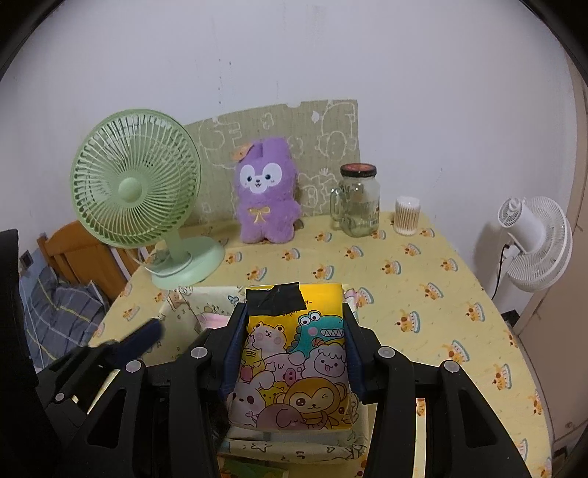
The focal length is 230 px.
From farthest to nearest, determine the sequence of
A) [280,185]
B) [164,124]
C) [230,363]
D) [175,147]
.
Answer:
[280,185]
[175,147]
[164,124]
[230,363]

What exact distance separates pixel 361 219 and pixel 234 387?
40.3 centimetres

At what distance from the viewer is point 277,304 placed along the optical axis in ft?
0.356

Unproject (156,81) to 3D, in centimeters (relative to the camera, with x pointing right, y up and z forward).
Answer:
(-33.1, 41.8, 35.9)

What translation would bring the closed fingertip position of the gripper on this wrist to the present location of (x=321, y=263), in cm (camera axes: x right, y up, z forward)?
(5.0, 1.7, 27.0)

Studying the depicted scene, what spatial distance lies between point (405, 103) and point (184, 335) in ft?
1.963

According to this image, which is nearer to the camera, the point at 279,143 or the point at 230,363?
the point at 230,363

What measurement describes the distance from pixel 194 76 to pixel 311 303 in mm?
551

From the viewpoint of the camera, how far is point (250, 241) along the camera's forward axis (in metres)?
0.482

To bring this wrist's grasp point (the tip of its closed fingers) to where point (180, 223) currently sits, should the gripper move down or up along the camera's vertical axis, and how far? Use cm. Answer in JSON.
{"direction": "up", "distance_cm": 8.3}

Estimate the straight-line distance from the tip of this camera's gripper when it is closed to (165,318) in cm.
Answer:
15.6

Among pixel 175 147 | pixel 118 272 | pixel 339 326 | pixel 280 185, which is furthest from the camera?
pixel 118 272

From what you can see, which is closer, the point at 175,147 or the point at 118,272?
the point at 175,147

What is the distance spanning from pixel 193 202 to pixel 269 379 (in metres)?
0.315

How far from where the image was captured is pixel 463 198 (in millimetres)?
497

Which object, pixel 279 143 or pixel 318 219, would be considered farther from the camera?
pixel 318 219

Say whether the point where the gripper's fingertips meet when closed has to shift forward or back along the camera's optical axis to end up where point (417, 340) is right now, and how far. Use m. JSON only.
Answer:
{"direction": "forward", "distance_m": 0.109}

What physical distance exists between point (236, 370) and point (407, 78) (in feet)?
1.936

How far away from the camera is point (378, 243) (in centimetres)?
42.7

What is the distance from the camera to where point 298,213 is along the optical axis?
46.1cm

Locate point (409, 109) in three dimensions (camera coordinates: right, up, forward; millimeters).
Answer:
(270, 328, 393)

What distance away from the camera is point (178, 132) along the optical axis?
25.5 centimetres

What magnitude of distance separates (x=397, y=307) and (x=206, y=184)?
49.8 centimetres

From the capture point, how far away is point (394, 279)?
1.100 ft

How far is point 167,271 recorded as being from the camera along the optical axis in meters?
0.398

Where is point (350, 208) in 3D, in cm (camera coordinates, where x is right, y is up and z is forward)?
(11.4, 8.4, 42.5)

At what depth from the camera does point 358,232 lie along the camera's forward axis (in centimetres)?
44.6
